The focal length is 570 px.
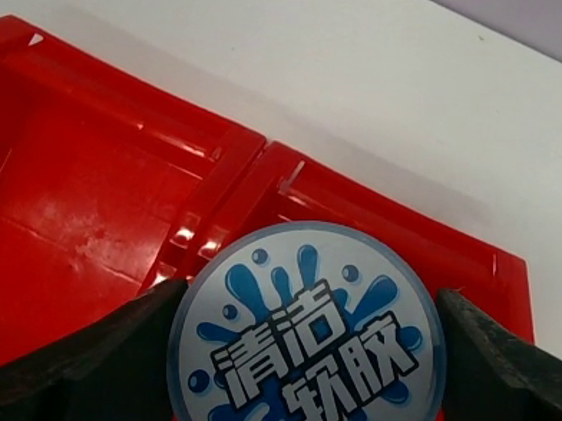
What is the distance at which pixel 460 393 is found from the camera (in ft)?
0.357

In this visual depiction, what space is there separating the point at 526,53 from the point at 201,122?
0.161 m

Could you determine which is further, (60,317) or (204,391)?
(60,317)

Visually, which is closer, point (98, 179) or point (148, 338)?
point (148, 338)

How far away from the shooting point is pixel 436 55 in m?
0.270

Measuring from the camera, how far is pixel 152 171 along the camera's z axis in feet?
0.876

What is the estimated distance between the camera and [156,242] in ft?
0.868

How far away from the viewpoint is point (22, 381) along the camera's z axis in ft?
0.279

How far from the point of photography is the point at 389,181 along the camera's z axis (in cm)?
26.7

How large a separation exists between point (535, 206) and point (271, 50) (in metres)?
0.148

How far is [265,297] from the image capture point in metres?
0.126

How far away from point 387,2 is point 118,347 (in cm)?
22.7

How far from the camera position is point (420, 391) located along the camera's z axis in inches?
4.60

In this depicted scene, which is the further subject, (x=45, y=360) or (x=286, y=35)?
(x=286, y=35)

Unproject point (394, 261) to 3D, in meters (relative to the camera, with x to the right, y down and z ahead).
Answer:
(0.026, 0.011, 0.125)

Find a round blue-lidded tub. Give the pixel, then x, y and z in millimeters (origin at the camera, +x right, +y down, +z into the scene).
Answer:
(304, 360), at (5, 33, 121)

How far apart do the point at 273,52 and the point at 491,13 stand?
10.5cm

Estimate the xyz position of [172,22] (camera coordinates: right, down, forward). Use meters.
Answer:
(-0.051, -0.090, 0.278)
